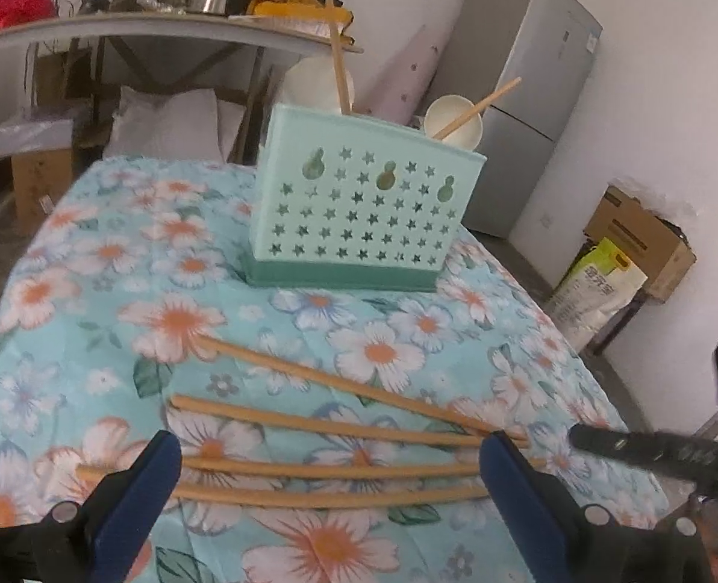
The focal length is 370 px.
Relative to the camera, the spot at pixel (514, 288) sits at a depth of 47.4 centimeters.
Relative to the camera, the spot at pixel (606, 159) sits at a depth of 162.6 centimeters.
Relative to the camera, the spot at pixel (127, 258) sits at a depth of 24.3 centimeters.
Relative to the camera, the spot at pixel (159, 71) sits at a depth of 138.8 centimeters.
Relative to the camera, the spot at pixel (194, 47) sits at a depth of 137.7 centimeters.
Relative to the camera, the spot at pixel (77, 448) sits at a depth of 12.3 centimeters.
